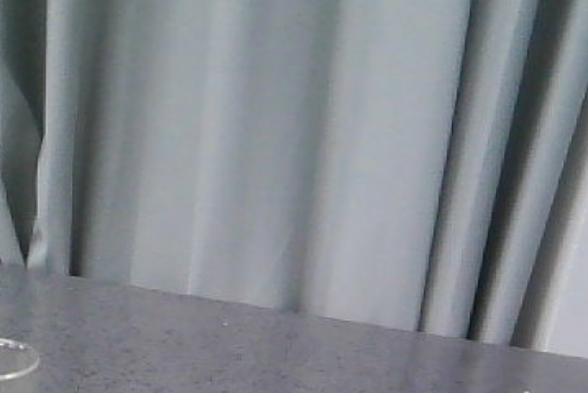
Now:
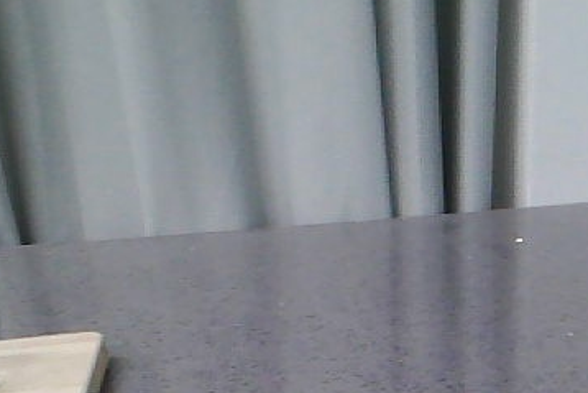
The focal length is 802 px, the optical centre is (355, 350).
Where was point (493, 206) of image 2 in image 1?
[513, 342]
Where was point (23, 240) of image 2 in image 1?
[73, 271]
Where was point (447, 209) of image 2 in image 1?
[470, 334]
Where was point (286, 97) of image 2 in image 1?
[346, 201]
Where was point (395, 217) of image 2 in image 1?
[419, 333]
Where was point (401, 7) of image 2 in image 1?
[471, 149]
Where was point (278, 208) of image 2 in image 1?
[314, 295]
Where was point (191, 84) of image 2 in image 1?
[263, 171]
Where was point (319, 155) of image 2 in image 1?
[364, 259]
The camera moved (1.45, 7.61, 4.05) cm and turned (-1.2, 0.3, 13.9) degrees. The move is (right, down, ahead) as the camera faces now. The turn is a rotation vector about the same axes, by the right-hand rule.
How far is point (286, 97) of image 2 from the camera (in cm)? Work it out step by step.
Same point in image 1: (346, 201)
Lens distortion: small
Without the rotation = (346, 201) rotated by (1.2, -0.3, -13.9) degrees = (304, 191)
Shift in y = 191 - 97 = 94 px
Pixels from centre = 191 - 350 = -159 px
Depth = (focal length * move down - pixels from centre * move ahead) / shift = (802 * 7.61 - (-159) * 4.05) / 94 = (6103.22 - (-643.95)) / 94 = 6747.17 / 94 = 71.8 cm
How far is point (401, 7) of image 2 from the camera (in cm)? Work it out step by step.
Same point in image 1: (471, 149)
Lens distortion: small
Without the rotation = (471, 149) rotated by (1.2, -0.3, -13.9) degrees = (413, 110)
Shift in y = 110 - 7 = 103 px
Pixels from centre = 110 - 350 = -240 px
Depth = (focal length * move down - pixels from centre * move ahead) / shift = (802 * 7.61 - (-240) * 4.05) / 103 = (6103.22 - (-972)) / 103 = 7075.22 / 103 = 68.7 cm
